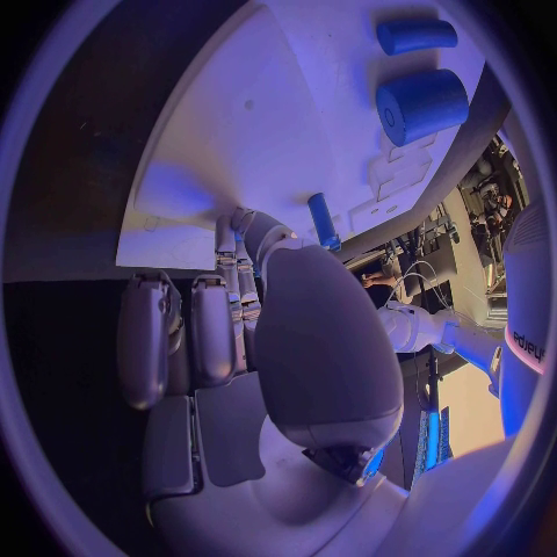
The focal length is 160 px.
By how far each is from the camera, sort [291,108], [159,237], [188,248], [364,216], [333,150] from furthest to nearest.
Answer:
[364,216] > [188,248] > [159,237] > [333,150] > [291,108]

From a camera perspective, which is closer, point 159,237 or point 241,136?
point 241,136

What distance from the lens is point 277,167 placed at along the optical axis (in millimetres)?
106

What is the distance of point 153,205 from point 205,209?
0.042m

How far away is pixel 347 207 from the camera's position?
19.8 cm

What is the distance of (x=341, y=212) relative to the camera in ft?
0.688

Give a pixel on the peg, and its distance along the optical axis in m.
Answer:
(324,222), 0.126 m

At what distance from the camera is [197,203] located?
107 mm

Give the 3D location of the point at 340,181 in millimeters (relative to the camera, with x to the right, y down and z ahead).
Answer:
(70, -81, 144)

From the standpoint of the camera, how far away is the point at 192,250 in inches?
6.95

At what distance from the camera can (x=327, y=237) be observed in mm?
125

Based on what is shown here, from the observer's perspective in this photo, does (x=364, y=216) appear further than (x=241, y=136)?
Yes

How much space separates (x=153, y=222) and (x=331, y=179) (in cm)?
17.0

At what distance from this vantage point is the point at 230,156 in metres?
0.084

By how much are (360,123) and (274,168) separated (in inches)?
2.84

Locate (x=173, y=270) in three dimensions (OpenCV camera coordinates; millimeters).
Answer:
(-171, -9, 233)

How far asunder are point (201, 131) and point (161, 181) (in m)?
0.038

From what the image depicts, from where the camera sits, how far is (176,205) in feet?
0.327
